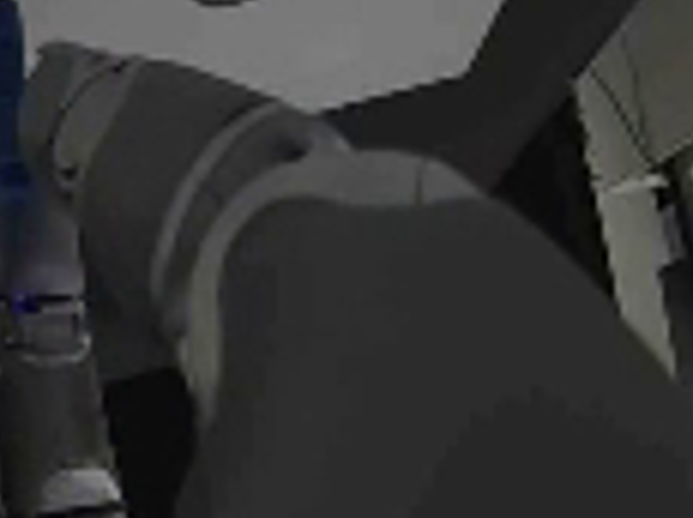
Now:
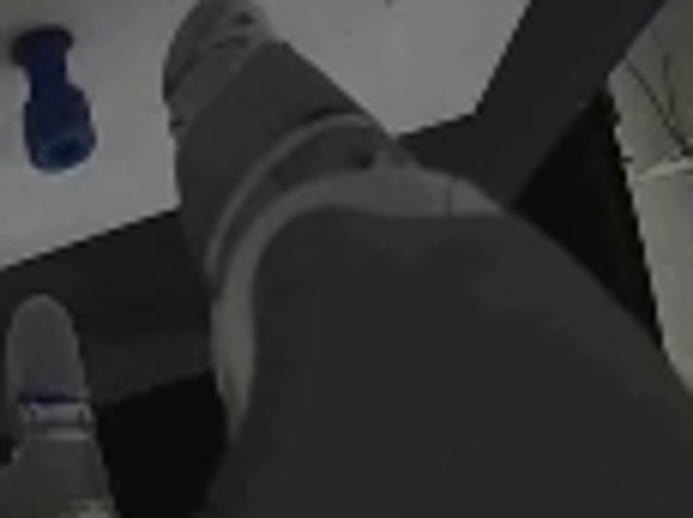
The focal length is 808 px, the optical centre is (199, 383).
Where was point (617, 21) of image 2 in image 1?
out of view
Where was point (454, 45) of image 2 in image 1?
out of view
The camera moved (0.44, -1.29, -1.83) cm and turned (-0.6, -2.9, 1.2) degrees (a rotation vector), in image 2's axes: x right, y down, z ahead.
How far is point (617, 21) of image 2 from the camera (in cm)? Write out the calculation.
In image 1: out of view, so can't triangulate
Depth by eye ≈ 23.8 cm
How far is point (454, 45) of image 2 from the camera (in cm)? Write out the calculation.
In image 1: out of view, so can't triangulate
Depth by eye ≈ 22.2 cm
